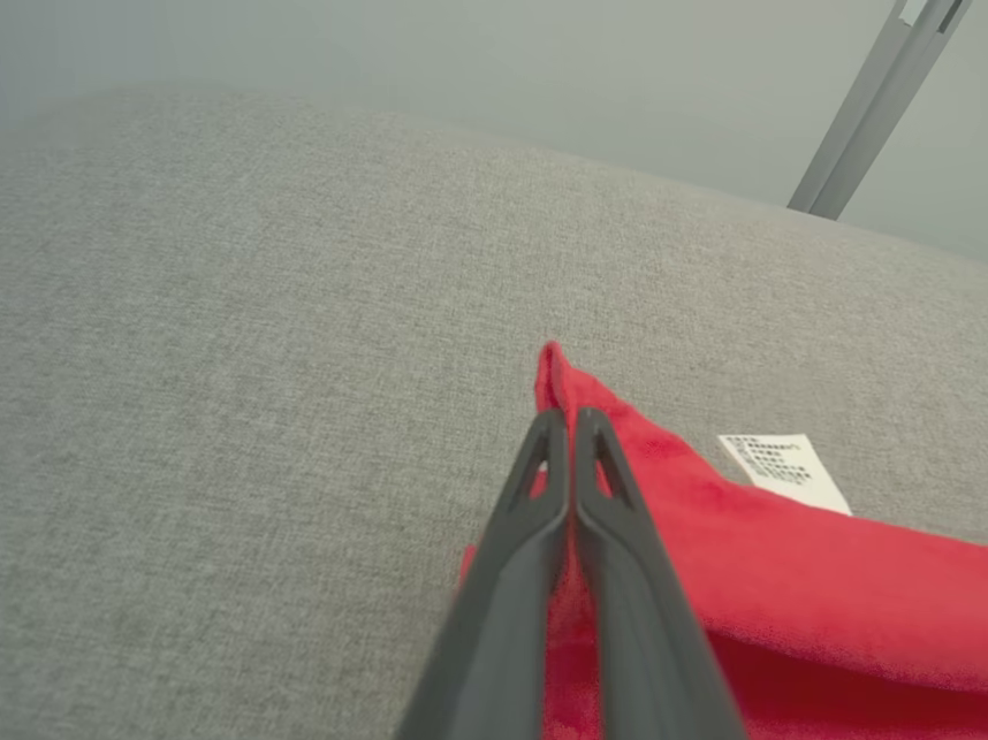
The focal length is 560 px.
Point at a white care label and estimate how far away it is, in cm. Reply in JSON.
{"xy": [783, 472], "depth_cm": 19.1}
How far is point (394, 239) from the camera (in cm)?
23.7
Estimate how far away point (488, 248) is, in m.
0.247
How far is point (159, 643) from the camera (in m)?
0.120
